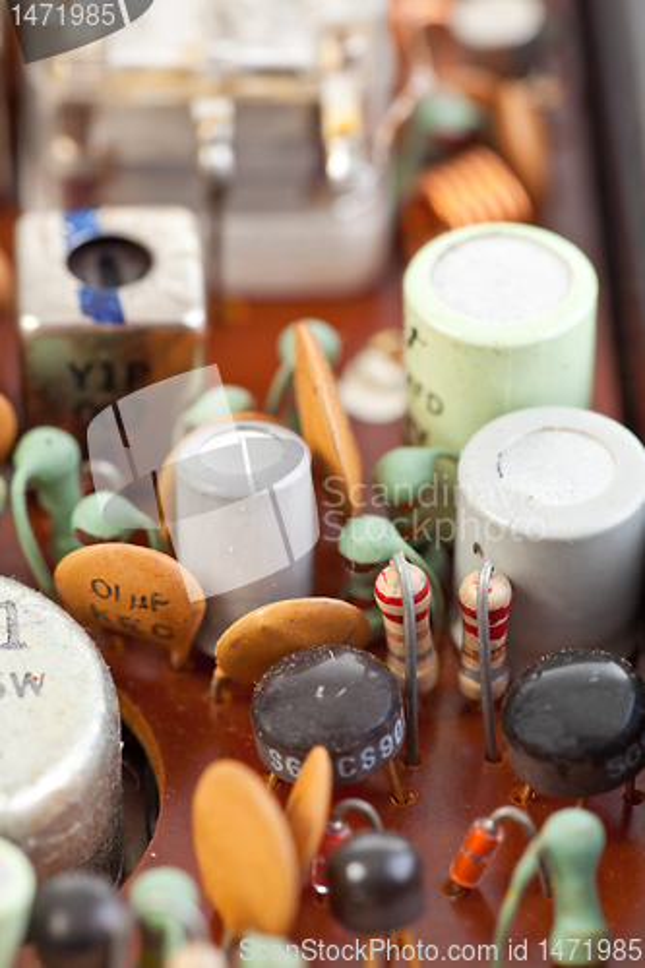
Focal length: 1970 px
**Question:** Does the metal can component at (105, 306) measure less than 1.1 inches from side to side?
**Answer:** Yes.

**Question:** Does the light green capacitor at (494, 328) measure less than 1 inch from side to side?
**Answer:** Yes.

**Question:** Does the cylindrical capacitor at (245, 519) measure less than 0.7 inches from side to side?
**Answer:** Yes.

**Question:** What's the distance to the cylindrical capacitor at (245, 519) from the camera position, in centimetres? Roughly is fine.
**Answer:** Roughly 9 centimetres.

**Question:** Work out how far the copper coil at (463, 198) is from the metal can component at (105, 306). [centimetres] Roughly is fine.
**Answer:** Roughly 3 centimetres.

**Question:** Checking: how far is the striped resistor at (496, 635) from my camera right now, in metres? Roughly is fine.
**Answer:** Roughly 0.09 metres.

